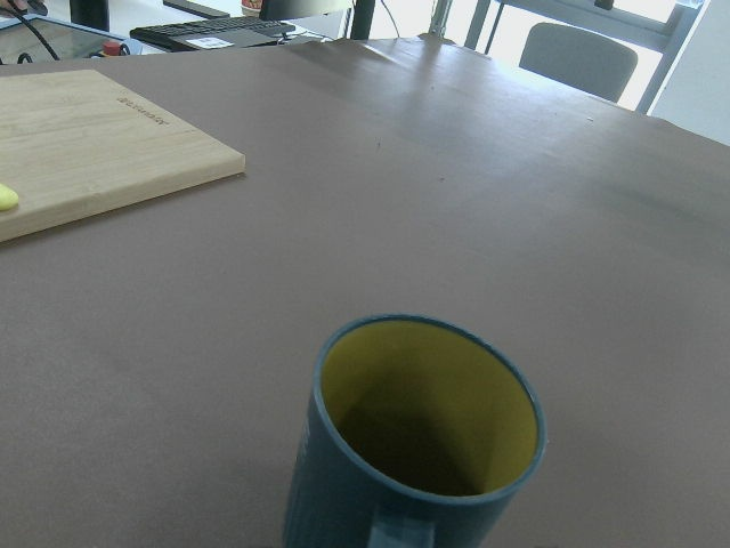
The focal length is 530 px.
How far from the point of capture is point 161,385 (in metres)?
0.28

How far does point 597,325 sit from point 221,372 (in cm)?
29.0

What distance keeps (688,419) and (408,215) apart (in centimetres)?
27.6

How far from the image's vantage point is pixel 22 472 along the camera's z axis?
0.22 m

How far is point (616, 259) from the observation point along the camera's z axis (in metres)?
0.52

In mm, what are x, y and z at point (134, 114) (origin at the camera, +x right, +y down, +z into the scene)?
(-221, -155, 506)

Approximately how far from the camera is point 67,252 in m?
0.35

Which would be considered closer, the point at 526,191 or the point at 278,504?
the point at 278,504

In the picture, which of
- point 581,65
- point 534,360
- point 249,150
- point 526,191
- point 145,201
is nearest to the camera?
point 534,360

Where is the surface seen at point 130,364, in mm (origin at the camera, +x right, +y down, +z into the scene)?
(-126, 47, 283)

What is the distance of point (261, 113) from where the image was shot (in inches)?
24.83

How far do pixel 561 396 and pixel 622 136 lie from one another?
0.76 metres

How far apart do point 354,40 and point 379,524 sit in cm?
109.0

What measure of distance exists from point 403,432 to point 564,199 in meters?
0.47

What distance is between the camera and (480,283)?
431 mm

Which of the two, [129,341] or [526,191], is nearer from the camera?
[129,341]

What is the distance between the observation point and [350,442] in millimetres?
241

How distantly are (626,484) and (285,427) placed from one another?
0.19m

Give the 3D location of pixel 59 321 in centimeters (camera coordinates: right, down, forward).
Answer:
(-17.1, 2.5, 29.7)

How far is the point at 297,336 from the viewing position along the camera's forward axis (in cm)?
33.0

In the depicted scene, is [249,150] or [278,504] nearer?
[278,504]

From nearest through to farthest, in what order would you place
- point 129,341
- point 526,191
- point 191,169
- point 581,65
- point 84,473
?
1. point 84,473
2. point 129,341
3. point 191,169
4. point 526,191
5. point 581,65

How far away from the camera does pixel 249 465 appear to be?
0.822 ft
